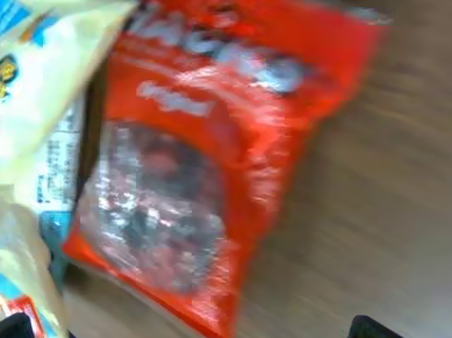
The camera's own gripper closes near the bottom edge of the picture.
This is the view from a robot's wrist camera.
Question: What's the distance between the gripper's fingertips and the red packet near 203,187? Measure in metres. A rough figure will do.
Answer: approx 0.08 m

